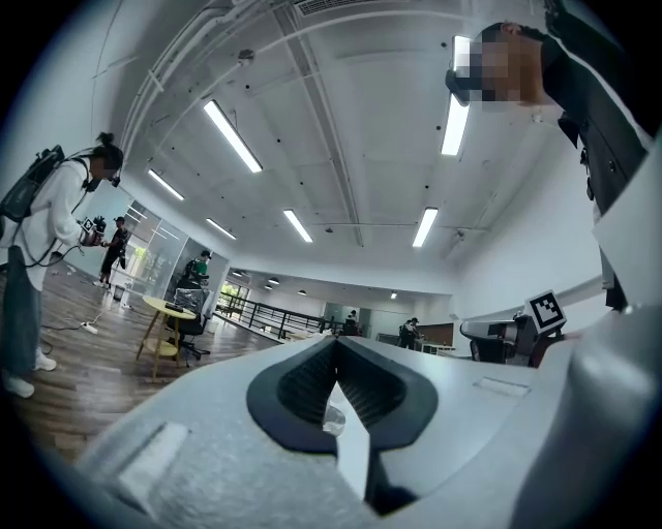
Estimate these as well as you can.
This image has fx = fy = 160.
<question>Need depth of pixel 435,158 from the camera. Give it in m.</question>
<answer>1.853</answer>
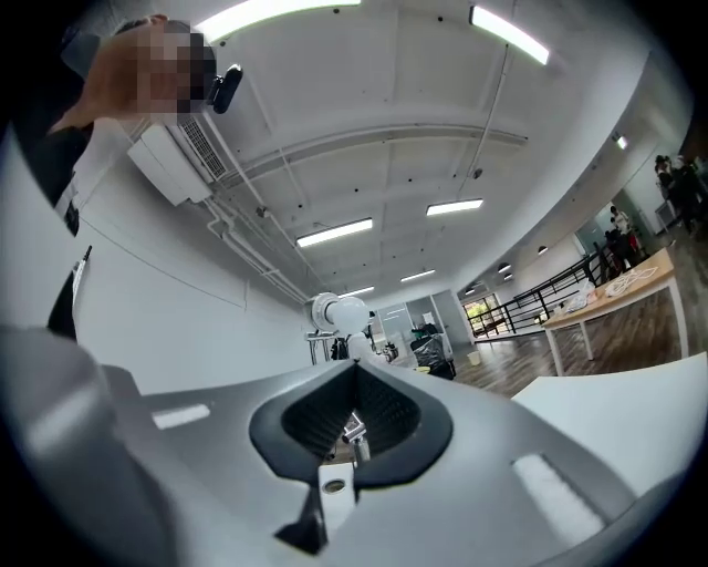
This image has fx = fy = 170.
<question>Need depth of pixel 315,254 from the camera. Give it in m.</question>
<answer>4.298</answer>
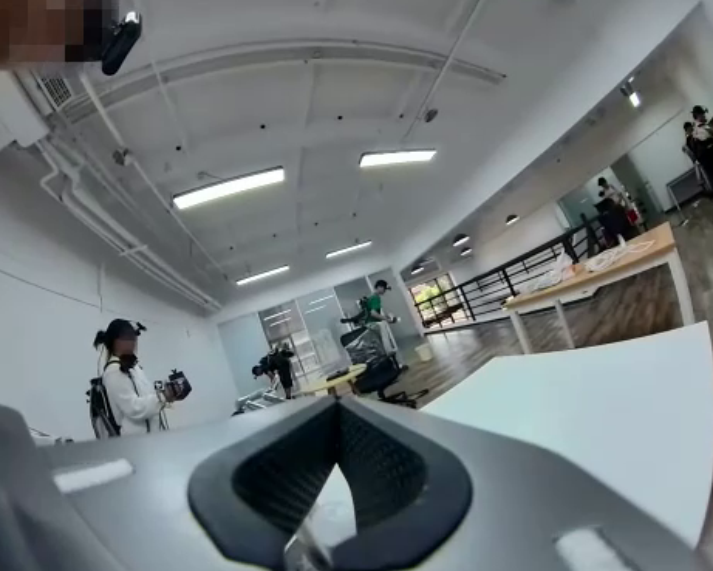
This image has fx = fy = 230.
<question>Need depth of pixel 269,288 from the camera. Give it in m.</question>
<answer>5.623</answer>
